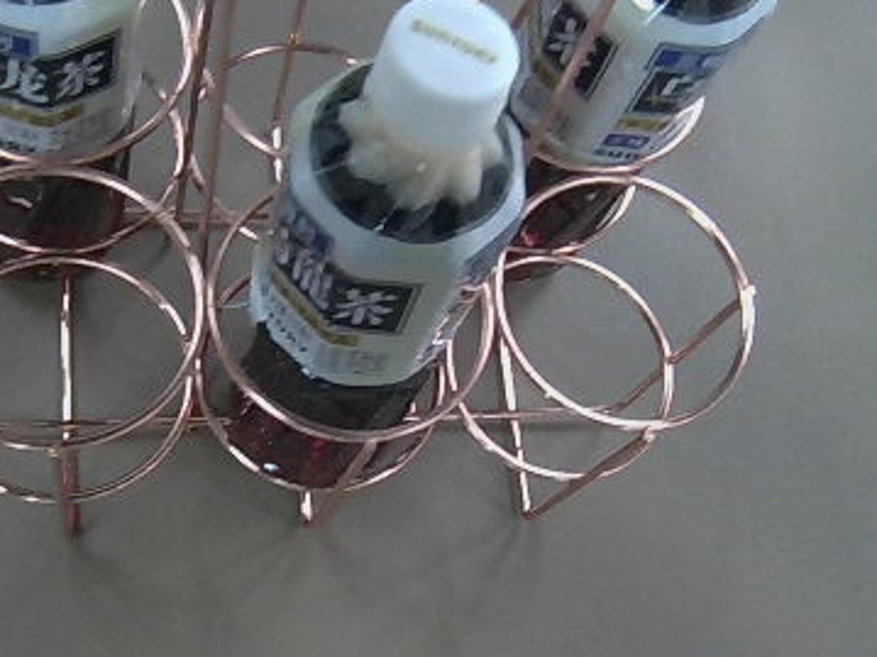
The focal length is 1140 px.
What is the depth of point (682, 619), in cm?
45.3
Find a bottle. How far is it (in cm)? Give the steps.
Position in the image: (399, 196)
Opposite edges: (284, 181), (509, 240)
Span in pixels = √((509 − 284)² + (240 − 181)²) = 233 px
Physical span ≈ 5.6 cm
Depth = focal length × physical span ÷ span in pixels = 1140 × 5.6 ÷ 233 = 27.4 cm
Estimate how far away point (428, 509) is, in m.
0.448
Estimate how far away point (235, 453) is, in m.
0.408
